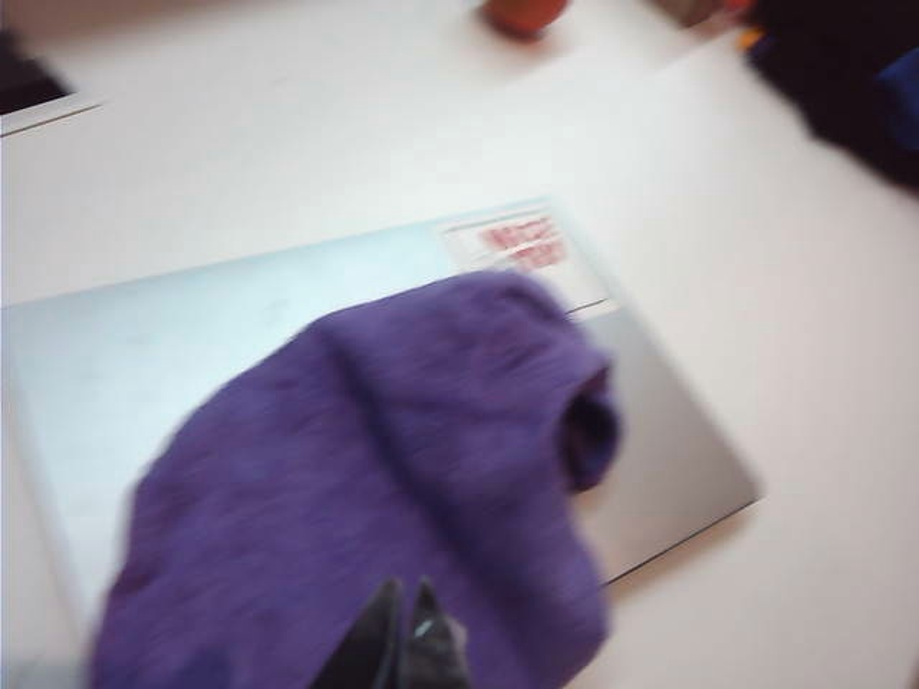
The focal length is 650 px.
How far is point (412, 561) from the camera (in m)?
0.282
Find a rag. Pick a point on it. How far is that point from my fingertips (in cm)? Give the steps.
Where the fingertips would meet: at (407, 607), depth ~ 9.5 cm
Rag: at (374, 474), depth ~ 29.5 cm
Ahead = object depth - fingertip depth = 29.5 - 9.5 = 20.0 cm
Right of the fingertips ~ -3.5 cm
Down from the fingertips ~ 2.0 cm
Straight-line distance = sqrt(ahead**2 + right**2 + down**2) = sqrt(20.0**2 + (-3.5)**2 + 2.0**2) = 20.4 cm
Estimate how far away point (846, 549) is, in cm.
37.9
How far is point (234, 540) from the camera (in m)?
0.275
